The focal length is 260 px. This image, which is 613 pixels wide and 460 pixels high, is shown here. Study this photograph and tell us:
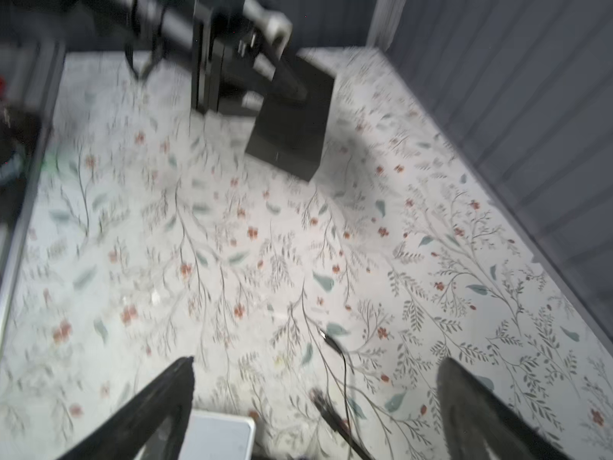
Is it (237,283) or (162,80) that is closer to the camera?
(237,283)

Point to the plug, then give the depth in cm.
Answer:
(326,337), 32.0 cm

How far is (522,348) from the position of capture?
0.337 metres

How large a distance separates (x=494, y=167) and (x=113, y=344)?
2.154ft

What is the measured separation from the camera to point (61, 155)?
1.331 ft

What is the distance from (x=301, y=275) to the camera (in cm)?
35.4

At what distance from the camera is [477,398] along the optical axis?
7.4 centimetres

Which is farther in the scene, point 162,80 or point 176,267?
point 162,80

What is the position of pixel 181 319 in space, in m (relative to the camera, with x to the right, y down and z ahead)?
(-0.147, 0.098, 0.313)

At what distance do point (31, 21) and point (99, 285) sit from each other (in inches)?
21.33

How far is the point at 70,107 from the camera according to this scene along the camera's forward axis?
1.498ft

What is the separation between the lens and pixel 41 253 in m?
0.333

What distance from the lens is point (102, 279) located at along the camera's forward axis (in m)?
0.326

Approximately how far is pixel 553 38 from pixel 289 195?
45.6 cm

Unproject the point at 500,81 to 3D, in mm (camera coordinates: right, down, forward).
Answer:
(353, -253, 449)

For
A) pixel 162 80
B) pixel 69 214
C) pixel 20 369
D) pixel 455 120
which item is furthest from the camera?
pixel 455 120

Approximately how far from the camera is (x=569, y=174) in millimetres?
381

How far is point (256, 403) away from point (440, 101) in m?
0.653

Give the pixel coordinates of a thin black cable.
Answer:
(346, 365)
